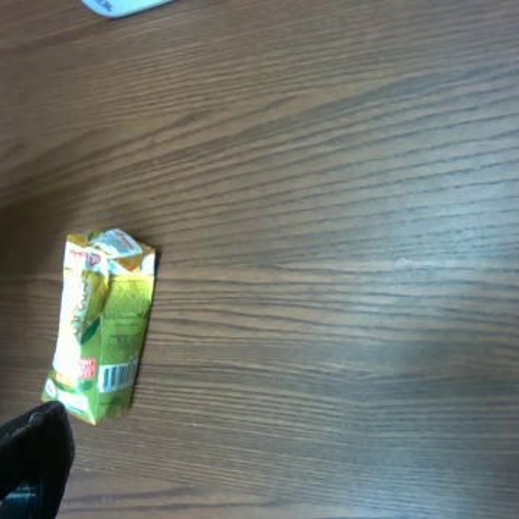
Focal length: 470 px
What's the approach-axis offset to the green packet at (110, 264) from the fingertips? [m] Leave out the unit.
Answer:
0.227
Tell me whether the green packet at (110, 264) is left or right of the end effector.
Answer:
left
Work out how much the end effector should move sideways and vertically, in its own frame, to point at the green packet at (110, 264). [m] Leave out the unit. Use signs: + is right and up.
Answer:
[-0.134, -0.072]
